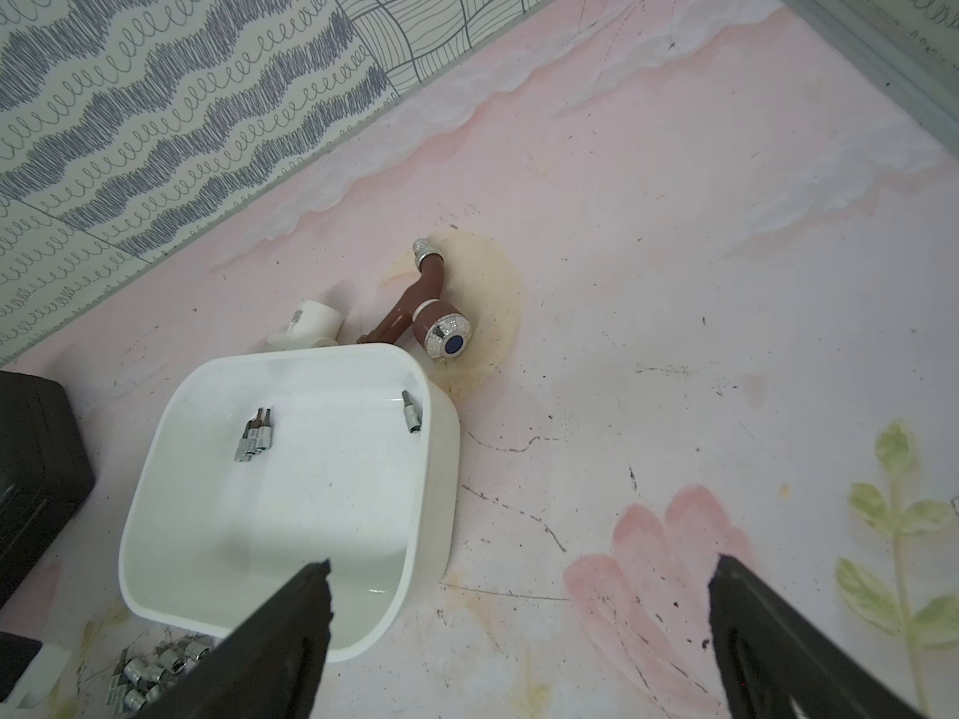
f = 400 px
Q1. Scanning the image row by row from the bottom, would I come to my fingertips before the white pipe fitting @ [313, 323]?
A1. yes

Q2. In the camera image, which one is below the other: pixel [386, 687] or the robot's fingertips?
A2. pixel [386, 687]

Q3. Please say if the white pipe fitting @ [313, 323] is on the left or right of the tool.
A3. left

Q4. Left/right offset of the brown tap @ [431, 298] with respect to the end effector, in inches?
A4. left 2.7in

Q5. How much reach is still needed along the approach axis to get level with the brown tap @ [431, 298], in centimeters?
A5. 23.9cm

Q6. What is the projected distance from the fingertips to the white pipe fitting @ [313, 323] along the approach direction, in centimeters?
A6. 24.8cm

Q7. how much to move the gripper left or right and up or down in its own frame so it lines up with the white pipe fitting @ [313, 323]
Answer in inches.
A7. left 6.8in, down 1.7in

